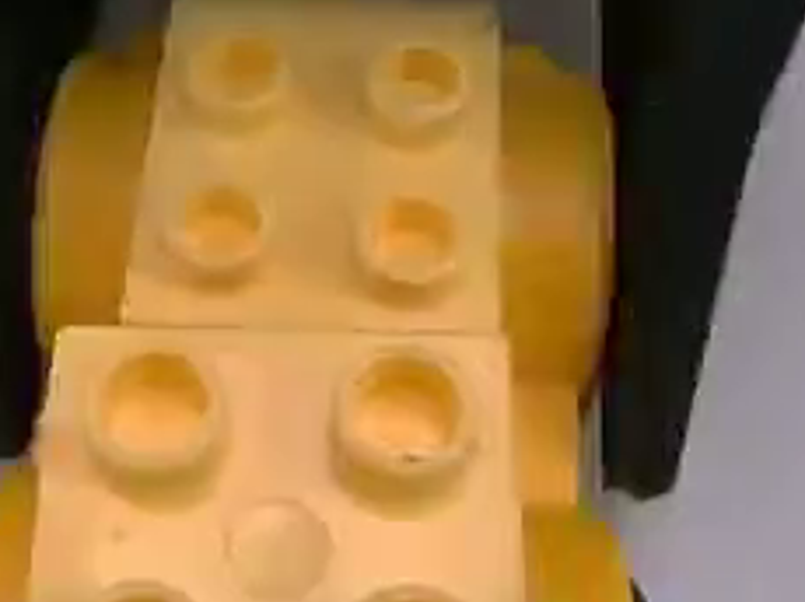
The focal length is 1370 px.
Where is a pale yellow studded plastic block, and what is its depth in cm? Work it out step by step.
Location: (323, 141)
Edge pixels: (148, 154), (498, 164)
Size in pixels = sqrt((498 - 148)^2 + (164 - 154)^2) = 350 px
Actual size ≈ 3.0 cm
Depth = focal length * actual size / size in pixels = 1370 * 3.0 / 350 = 11.7 cm
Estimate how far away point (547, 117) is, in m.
0.126
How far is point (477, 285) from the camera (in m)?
0.113
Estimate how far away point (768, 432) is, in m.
0.152
